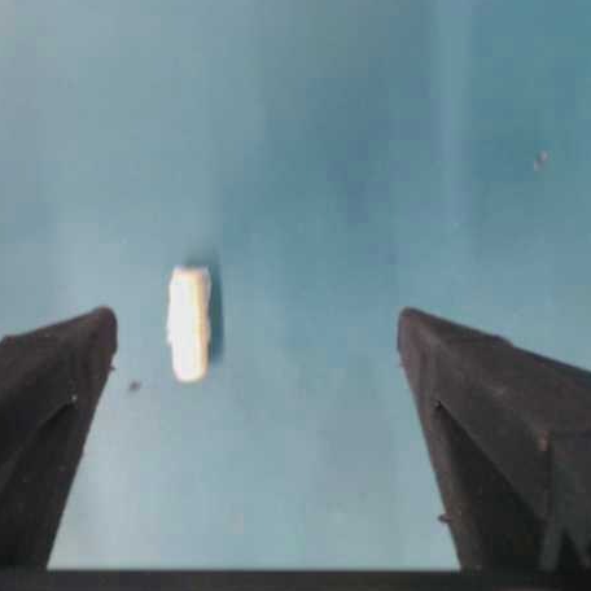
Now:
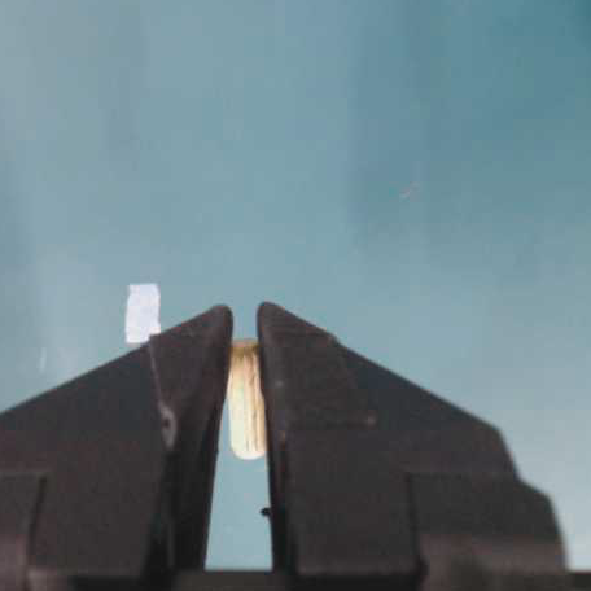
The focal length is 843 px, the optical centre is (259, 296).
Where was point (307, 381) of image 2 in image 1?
on the gripper
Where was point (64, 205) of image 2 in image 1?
[114, 142]
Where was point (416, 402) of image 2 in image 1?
on the gripper
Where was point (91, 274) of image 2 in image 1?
[145, 232]
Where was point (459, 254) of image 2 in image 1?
out of view
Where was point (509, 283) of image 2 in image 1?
out of view
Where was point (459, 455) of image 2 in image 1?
on the gripper
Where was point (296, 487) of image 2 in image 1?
on the gripper
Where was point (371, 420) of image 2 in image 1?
on the gripper
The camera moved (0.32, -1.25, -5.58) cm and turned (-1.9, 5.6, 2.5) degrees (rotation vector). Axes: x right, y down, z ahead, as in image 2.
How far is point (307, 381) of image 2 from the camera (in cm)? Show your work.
In image 1: it moves with the camera, so can't triangulate
Depth ≈ 10.6 cm
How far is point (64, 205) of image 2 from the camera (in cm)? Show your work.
In image 1: (114, 142)
Lens distortion: small
Corrected for the turn = (114, 142) rotated by (1.9, -5.6, -2.5) degrees = (19, 118)
Disparity in y = 118 - 205 = -87 px
Pixels from centre = 118 - 296 = -178 px
Depth = (focal length · move down - pixels from centre · move ahead) / disparity = (843 · (-1.25) - (-178) · (-5.58)) / (-87) = (-1053.75 - 993.24) / (-87) = -2046.99 / (-87) = 23.5 cm
